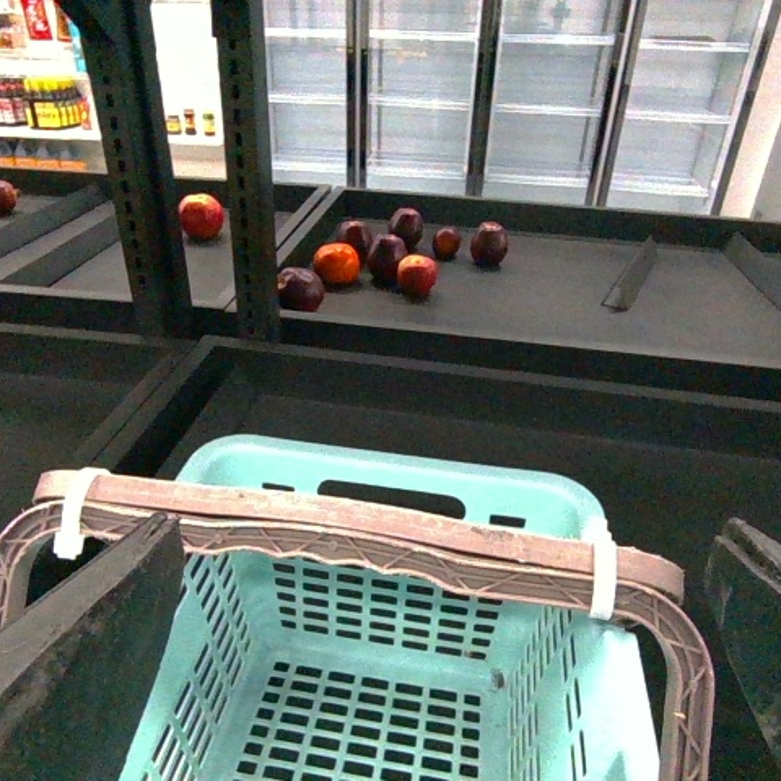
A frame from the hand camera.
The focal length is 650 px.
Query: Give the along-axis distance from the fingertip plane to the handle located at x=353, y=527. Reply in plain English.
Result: For the fingertips to be even with the handle located at x=353, y=527, the arm must advance 124 millimeters.
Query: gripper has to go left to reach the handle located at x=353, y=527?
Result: yes
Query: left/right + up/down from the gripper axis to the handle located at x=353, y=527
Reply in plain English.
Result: The alignment correction needed for the handle located at x=353, y=527 in the gripper frame is 21 millimeters left and 107 millimeters down.
